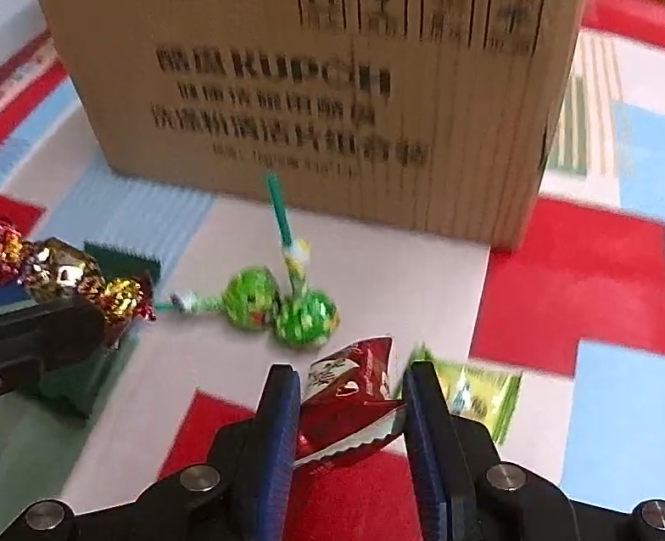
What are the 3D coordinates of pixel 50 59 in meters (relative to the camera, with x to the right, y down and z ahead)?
(-0.262, -0.189, 0.403)

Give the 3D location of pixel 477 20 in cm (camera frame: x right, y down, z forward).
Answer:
(4.5, -7.8, 14.7)

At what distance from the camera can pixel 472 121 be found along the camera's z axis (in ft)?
0.597

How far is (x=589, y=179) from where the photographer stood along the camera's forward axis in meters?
0.265

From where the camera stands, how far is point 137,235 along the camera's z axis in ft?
0.874

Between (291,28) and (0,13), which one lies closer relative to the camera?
(291,28)

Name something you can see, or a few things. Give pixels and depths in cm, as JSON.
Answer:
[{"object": "green packet", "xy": [479, 388], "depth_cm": 19.1}, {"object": "red snack packet", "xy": [348, 392], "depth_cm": 12.6}]

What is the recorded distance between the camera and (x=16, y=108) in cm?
36.1

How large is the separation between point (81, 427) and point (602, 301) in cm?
24.2

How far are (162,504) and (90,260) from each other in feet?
0.297

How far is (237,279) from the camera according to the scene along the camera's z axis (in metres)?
0.217

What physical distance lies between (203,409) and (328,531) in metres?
0.072

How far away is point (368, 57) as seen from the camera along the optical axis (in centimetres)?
17.3

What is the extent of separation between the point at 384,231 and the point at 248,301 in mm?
79

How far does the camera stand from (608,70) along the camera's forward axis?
12.84 inches

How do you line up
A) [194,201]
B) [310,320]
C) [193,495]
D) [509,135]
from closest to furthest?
[193,495] < [509,135] < [310,320] < [194,201]

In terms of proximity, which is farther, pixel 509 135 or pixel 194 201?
pixel 194 201

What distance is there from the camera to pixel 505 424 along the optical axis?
189 mm
